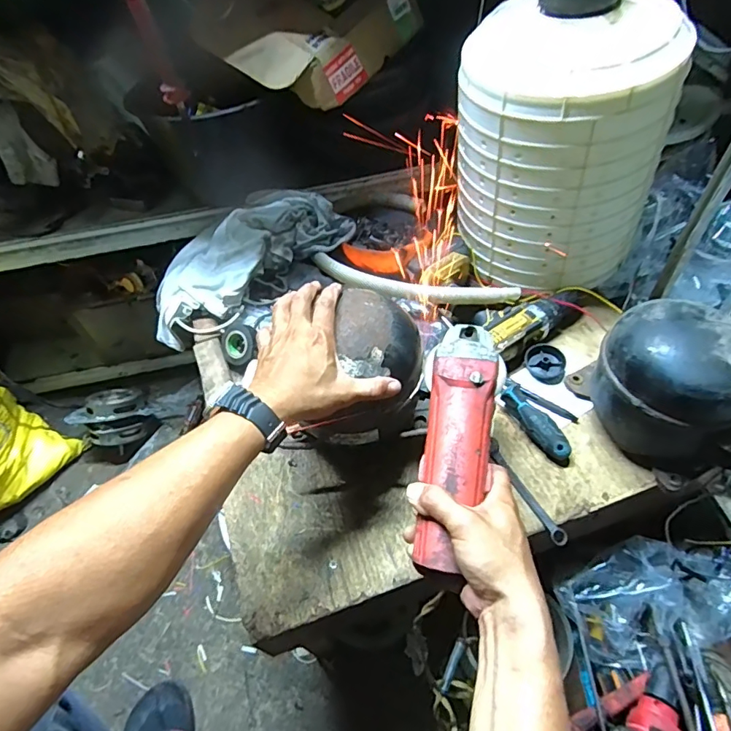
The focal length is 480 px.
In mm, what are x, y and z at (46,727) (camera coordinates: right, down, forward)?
(-275, 312, 417)

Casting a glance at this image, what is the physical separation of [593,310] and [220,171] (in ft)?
2.092

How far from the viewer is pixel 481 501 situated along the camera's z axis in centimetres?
41.7

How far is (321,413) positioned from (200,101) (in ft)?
1.833

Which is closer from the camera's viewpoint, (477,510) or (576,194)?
(477,510)

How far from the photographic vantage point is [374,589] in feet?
1.791

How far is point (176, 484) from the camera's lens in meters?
0.371

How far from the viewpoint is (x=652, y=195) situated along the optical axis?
906mm

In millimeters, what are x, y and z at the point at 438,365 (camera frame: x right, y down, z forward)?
(73, 0, 483)

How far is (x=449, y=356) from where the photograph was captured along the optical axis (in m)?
0.485

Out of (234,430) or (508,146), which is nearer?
(234,430)

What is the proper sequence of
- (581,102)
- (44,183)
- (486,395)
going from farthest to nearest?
1. (44,183)
2. (581,102)
3. (486,395)

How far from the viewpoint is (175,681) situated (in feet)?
2.491

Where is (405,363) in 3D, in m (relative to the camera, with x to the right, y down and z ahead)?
(0.043, -0.002, 0.525)

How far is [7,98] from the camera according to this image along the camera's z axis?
2.477ft

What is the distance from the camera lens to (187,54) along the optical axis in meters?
0.690

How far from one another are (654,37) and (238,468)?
64.1cm

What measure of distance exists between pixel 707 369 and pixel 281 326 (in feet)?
1.412

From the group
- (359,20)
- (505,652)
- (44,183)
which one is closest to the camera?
(505,652)

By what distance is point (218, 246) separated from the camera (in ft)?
2.589

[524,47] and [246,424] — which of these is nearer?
[246,424]

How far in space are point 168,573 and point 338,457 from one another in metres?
0.305

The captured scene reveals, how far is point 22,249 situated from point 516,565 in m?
0.925
